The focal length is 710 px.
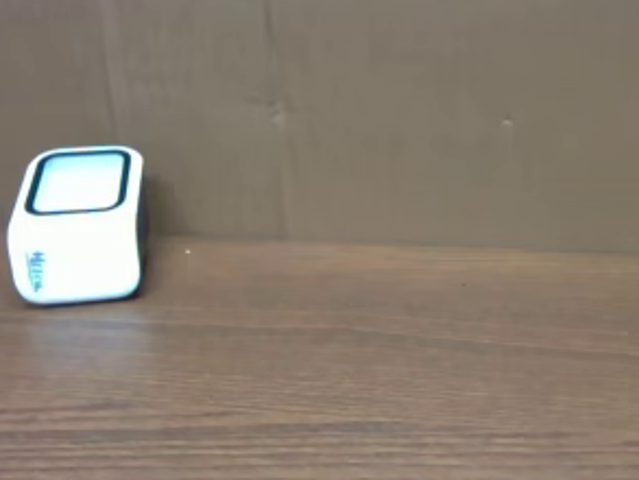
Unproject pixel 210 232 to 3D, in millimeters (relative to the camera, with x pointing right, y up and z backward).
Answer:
(-98, 6, -677)

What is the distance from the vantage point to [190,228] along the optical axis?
2.229ft

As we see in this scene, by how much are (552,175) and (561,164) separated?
0.039 ft

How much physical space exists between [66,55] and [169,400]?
0.345m

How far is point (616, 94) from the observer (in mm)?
545

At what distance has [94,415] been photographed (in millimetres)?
427

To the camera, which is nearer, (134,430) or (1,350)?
(134,430)

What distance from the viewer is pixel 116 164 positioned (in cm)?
60.0

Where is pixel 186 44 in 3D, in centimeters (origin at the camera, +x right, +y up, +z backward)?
(-10.7, 16.0, -61.0)

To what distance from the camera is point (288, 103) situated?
2.001 ft

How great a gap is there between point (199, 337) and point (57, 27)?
305mm

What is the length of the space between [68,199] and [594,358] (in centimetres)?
40.2

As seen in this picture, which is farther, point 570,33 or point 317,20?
point 317,20

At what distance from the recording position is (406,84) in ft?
1.903

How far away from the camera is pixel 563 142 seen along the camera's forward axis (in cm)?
57.0

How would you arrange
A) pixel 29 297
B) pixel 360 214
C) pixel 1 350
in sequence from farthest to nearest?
pixel 360 214
pixel 29 297
pixel 1 350

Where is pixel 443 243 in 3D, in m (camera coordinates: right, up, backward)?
(0.113, -0.003, -0.628)

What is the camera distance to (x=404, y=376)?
44.3 cm

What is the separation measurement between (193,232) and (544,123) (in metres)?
0.333

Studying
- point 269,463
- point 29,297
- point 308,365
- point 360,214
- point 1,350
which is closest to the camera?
point 269,463

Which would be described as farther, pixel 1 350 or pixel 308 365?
pixel 1 350

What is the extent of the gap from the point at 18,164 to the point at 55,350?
0.260m

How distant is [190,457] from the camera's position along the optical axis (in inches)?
15.25
